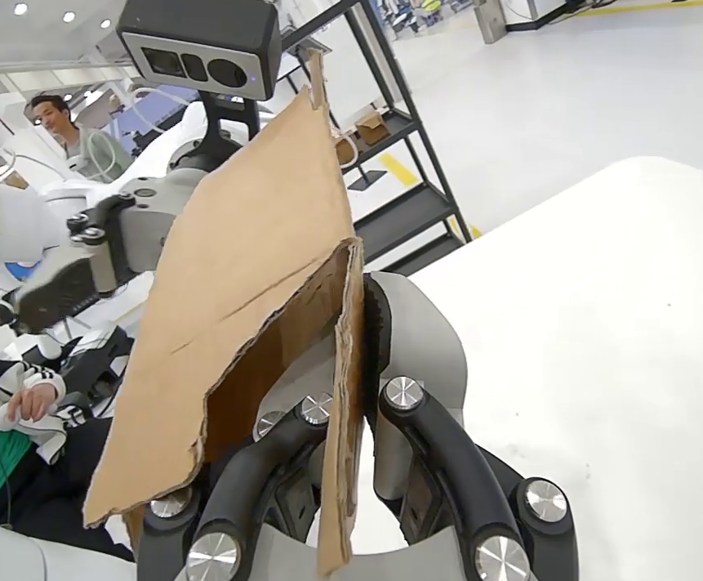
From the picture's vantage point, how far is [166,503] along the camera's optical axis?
7.2 centimetres

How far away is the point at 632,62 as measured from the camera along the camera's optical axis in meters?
2.375

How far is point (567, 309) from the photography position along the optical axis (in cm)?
43.8

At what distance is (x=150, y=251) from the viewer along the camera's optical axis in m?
0.220

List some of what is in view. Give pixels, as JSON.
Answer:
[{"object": "black shelf rack", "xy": [401, 152]}]

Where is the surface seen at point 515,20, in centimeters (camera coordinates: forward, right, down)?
(413.2, 173.6, -293.1)

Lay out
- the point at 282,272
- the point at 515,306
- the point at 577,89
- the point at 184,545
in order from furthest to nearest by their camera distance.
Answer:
1. the point at 577,89
2. the point at 515,306
3. the point at 282,272
4. the point at 184,545

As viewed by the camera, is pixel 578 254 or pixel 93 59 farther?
pixel 93 59

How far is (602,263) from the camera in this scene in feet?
1.506

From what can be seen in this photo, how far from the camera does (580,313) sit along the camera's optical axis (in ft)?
1.396

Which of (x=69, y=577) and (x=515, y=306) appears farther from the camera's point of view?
(x=515, y=306)

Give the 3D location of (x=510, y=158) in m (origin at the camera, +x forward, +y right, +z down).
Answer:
(2.311, 0.916, -0.778)

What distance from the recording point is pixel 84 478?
100.6 centimetres

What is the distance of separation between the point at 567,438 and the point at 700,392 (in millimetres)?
119

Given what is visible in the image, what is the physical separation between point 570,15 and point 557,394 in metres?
4.841

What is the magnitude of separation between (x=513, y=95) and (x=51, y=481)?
3502 millimetres

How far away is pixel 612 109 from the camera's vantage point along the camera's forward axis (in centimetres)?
211.5

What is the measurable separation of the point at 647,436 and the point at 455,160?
2.672m
